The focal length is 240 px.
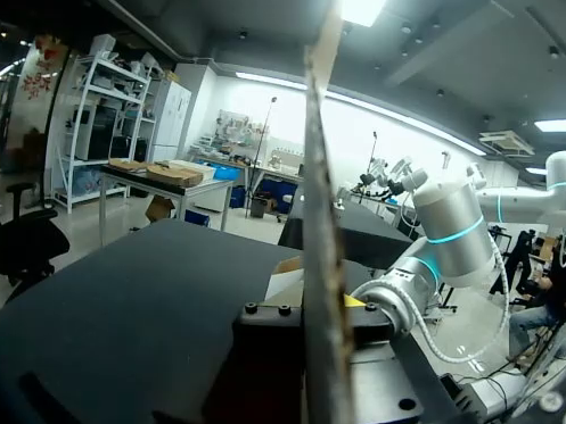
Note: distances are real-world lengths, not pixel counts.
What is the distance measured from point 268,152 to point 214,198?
158.3 cm

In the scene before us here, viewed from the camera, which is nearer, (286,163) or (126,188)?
(126,188)

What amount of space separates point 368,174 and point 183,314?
2.073 metres

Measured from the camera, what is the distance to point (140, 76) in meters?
2.462

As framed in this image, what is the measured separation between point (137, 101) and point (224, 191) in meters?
1.971

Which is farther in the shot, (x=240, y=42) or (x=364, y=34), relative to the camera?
(x=240, y=42)

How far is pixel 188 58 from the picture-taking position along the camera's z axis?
12.393ft

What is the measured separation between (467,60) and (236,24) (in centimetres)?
388.4

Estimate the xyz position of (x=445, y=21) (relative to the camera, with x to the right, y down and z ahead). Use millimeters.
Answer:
(1714, -2101, 1505)

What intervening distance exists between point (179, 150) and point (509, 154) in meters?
6.708

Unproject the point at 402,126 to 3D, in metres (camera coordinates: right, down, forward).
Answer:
(2.583, -1.864, 4.517)

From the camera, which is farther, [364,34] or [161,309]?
[364,34]

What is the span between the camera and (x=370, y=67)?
3.774 m

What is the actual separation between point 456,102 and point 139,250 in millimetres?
5469

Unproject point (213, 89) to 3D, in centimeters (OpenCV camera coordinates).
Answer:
(-153.5, -256.0, 444.3)

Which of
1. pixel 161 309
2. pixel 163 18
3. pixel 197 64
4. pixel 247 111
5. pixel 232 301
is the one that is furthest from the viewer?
pixel 247 111

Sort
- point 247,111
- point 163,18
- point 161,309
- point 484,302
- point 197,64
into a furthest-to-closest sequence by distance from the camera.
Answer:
point 247,111 → point 197,64 → point 163,18 → point 484,302 → point 161,309

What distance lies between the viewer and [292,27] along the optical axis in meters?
3.089

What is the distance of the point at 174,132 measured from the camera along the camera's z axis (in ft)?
12.352

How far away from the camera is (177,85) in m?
3.281

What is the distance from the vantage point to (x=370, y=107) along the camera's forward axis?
4.424 m

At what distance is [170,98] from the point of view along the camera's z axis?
10.636ft

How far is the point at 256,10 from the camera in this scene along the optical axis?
2.722 metres
